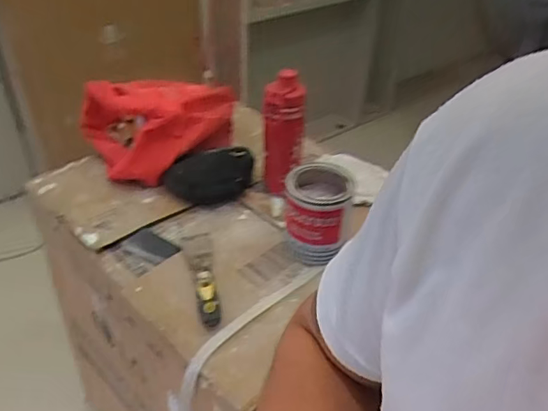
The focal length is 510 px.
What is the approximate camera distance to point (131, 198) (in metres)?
0.975

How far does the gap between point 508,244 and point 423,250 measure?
44mm

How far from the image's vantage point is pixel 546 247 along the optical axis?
205 millimetres

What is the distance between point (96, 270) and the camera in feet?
2.825

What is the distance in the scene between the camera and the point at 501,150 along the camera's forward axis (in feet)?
0.740

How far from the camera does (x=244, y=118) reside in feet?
3.714

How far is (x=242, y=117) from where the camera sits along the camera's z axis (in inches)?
44.27

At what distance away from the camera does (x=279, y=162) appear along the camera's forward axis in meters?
0.966

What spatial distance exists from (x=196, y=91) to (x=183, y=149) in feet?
0.531

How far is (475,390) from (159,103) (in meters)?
0.965

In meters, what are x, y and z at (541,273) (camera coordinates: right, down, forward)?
(0.108, 0.027, 0.205)

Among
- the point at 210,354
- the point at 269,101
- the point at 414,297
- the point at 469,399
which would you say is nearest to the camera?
the point at 469,399

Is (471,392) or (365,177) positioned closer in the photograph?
(471,392)

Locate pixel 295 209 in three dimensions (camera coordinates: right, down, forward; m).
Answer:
(0.032, 0.005, 0.759)

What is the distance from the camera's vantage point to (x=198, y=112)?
3.483 ft

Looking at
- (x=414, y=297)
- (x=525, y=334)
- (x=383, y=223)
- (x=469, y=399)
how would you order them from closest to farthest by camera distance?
(x=525, y=334)
(x=469, y=399)
(x=414, y=297)
(x=383, y=223)

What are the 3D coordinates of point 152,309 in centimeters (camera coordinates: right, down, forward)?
(-18.1, 15.4, 75.5)

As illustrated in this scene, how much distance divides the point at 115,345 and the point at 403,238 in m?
0.820

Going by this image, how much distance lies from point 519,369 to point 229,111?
3.431ft

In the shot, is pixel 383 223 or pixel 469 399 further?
pixel 383 223

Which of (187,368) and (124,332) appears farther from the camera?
(124,332)

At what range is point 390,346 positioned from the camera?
266 mm

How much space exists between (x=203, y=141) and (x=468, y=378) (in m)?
0.849
